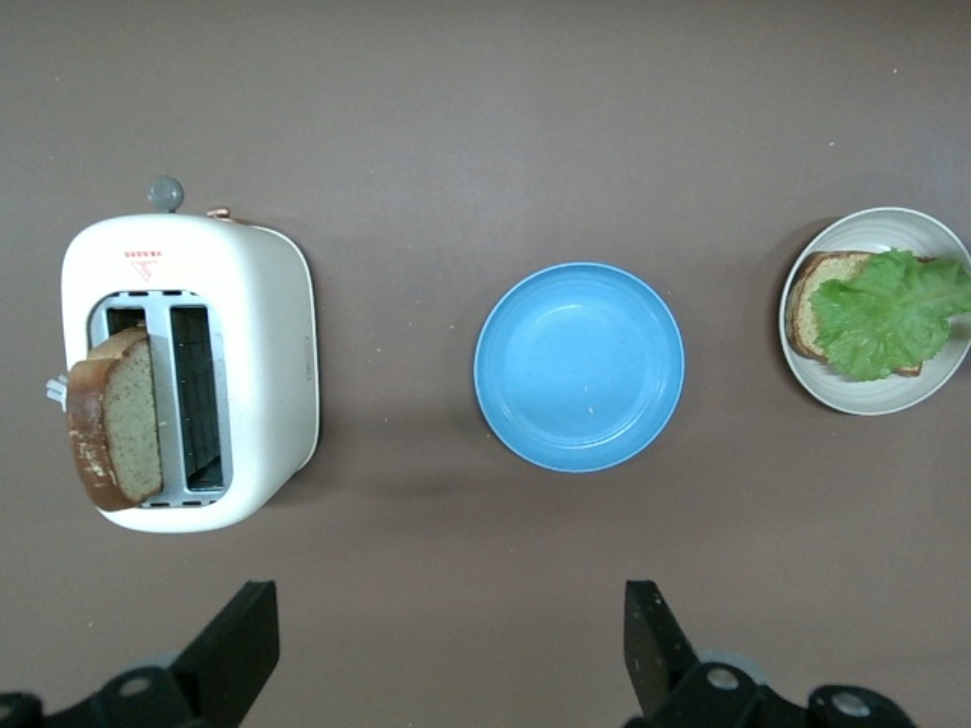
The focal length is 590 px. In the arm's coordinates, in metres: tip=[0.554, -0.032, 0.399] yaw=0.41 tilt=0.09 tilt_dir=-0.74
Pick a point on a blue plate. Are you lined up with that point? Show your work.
Blue plate: pixel (581, 349)
Going straight down, the gripper lands at: (464, 363)
Offset right in the image ≈ 0.113 m
Offset up in the image ≈ 0.011 m
Image right, in the arm's axes = (cos(yaw), sin(yaw)) = (cos(0.41), sin(0.41)) = (0.917, 0.399)
Image up, in the arm's axes = (-sin(yaw), cos(yaw)) = (-0.399, 0.917)
Move = offset right × image right + offset up × image up = 0.113 × (0.917, 0.399) + 0.011 × (-0.399, 0.917) = (0.099, 0.055) m
Goal = tip + move = (0.554, -0.032) + (0.099, 0.055) = (0.653, 0.023) m
Distance to move = √(0.099² + 0.055²) = 0.113 m
Lined up (within 0.02 m)? 0.113 ≥ 0.02, so no
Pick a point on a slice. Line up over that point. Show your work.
Slice: pixel (113, 425)
Going straight down, the gripper lands at: (464, 363)
Offset right in the image ≈ -0.207 m
Offset up in the image ≈ 0.003 m
Image right, in the arm's axes = (cos(yaw), sin(yaw)) = (cos(0.41), sin(0.41)) = (0.917, 0.399)
Image up, in the arm's axes = (-sin(yaw), cos(yaw)) = (-0.399, 0.917)
Move = offset right × image right + offset up × image up = -0.207 × (0.917, 0.399) + 0.003 × (-0.399, 0.917) = (-0.191, -0.080) m
Goal = tip + move = (0.554, -0.032) + (-0.191, -0.080) = (0.363, -0.112) m
Distance to move = √((-0.191)² + (-0.080)²) = 0.207 m
Lined up to begin with (within 0.02 m)? 0.207 ≥ 0.02, so no
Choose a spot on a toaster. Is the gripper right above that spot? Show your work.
Toaster: pixel (217, 287)
Going straight down, the gripper lands at: (464, 363)
Offset right in the image ≈ -0.161 m
Offset up in the image ≈ 0.081 m
Image right, in the arm's axes = (cos(yaw), sin(yaw)) = (cos(0.41), sin(0.41)) = (0.917, 0.399)
Image up, in the arm's axes = (-sin(yaw), cos(yaw)) = (-0.399, 0.917)
Move = offset right × image right + offset up × image up = -0.161 × (0.917, 0.399) + 0.081 × (-0.399, 0.917) = (-0.180, 0.010) m
Goal = tip + move = (0.554, -0.032) + (-0.180, 0.010) = (0.374, -0.022) m
Distance to move = √((-0.180)² + 0.010²) = 0.180 m
Lined up (within 0.02 m)? 0.180 ≥ 0.02, so no
